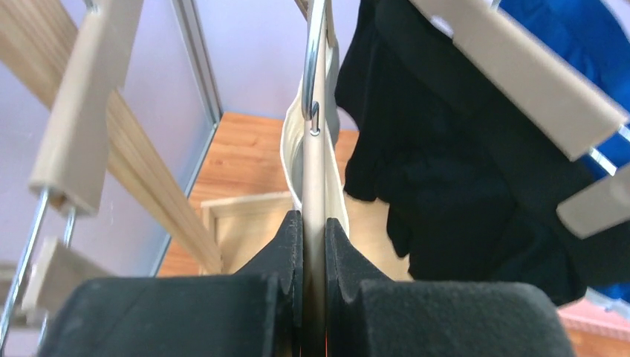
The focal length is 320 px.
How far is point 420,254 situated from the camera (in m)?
0.328

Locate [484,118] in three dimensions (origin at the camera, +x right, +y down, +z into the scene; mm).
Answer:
(122, -47, 237)

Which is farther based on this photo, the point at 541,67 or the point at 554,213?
the point at 554,213

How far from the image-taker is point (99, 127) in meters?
0.139

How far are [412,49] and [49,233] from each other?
0.434 m

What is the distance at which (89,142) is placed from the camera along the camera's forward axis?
0.131 metres

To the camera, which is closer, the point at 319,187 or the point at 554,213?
the point at 319,187

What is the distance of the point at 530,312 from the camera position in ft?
0.105

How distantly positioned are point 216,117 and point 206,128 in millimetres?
38

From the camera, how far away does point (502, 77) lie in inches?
7.38

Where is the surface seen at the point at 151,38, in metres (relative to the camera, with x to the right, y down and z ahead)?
(-0.269, -0.228, 0.505)

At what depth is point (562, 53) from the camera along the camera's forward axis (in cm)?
31.0

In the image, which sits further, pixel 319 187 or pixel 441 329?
pixel 319 187

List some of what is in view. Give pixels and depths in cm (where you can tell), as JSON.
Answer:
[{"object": "black underwear", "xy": [446, 186], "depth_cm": 27.7}, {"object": "blue underwear", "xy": [579, 29], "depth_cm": 29.2}, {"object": "empty hanger", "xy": [82, 111]}, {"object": "whitish waistband", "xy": [291, 149], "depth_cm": 16.8}]

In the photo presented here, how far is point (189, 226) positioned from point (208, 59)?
435 mm

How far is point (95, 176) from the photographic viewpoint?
13.5cm

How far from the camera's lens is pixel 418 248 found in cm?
32.9

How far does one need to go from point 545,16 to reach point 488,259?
24.1 centimetres
